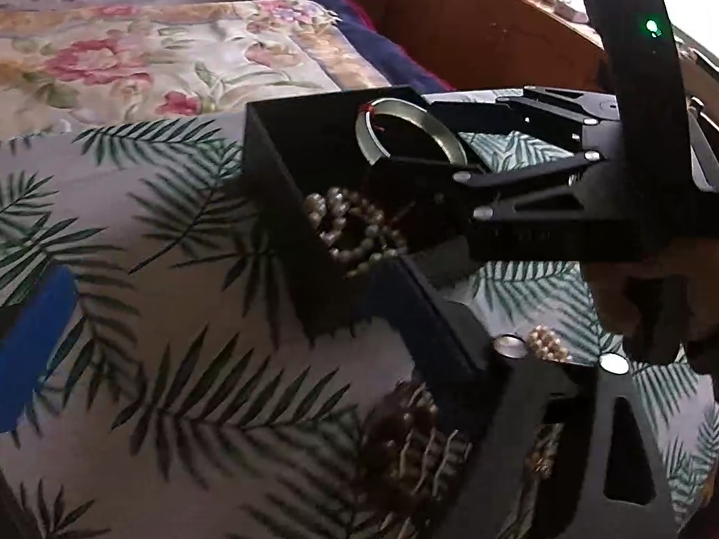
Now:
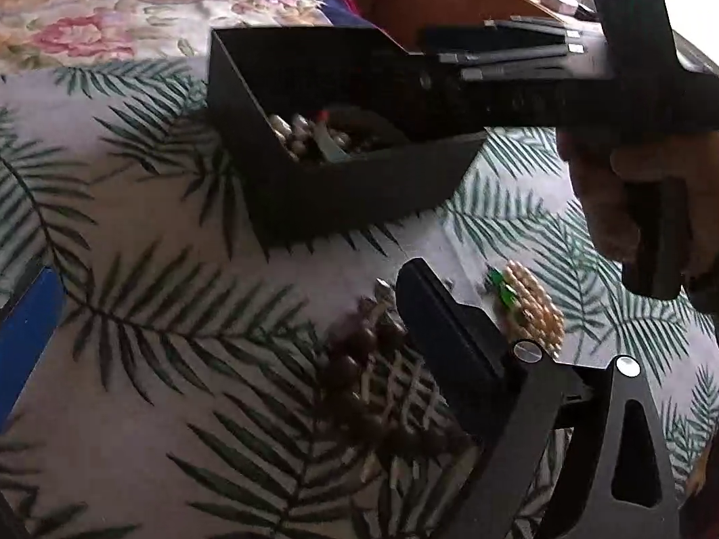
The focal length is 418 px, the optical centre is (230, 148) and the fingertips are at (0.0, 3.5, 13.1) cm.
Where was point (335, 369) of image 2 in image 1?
[376, 452]
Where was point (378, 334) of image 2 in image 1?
[414, 416]
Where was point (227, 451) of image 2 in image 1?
[279, 526]
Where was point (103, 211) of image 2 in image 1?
[146, 301]
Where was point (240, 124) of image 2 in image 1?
[277, 203]
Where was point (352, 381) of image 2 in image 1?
[391, 461]
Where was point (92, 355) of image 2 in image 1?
[150, 449]
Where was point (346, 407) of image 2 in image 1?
[385, 485]
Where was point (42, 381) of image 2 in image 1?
[105, 474]
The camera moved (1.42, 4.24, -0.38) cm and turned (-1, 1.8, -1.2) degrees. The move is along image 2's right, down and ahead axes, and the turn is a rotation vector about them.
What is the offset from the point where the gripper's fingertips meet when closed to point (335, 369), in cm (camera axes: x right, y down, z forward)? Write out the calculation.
Match in image 1: (376, 452)
Lens distortion: too large to triangulate
Estimated depth ≈ 14.3 cm
Right of the camera ≈ 4.1 cm
Down from the camera ≈ 8.7 cm
From the fingertips = (right, down, depth) - fingertips = (4.1, 8.7, 14.3) - (0.0, 3.5, 13.1) = (4.1, 5.2, 1.2) cm
Would closing now pinch that exact spot? no
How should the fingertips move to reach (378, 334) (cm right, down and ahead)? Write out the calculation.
Match in image 1: (414, 416)
Lens distortion: too large to triangulate
Estimated depth ≈ 15.3 cm
Right of the camera ≈ 6.1 cm
Down from the camera ≈ 7.7 cm
From the fingertips = (right, down, depth) - fingertips = (6.1, 7.7, 15.3) - (0.0, 3.5, 13.1) = (6.1, 4.2, 2.2) cm
Would closing now pinch that exact spot? no
